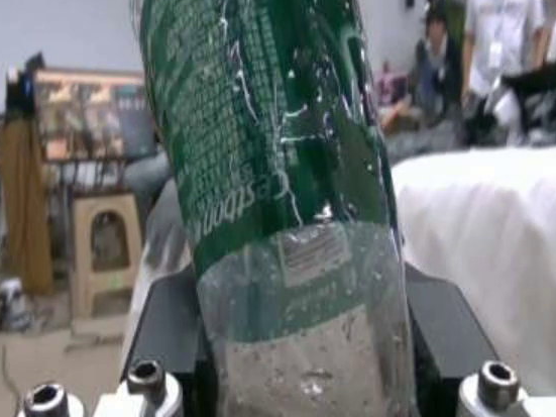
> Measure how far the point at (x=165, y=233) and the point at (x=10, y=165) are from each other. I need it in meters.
2.06
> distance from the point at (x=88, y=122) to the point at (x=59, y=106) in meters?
0.13
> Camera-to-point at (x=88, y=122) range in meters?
2.29
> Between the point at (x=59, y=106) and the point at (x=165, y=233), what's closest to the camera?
point at (x=165, y=233)
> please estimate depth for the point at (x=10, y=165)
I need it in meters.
2.63
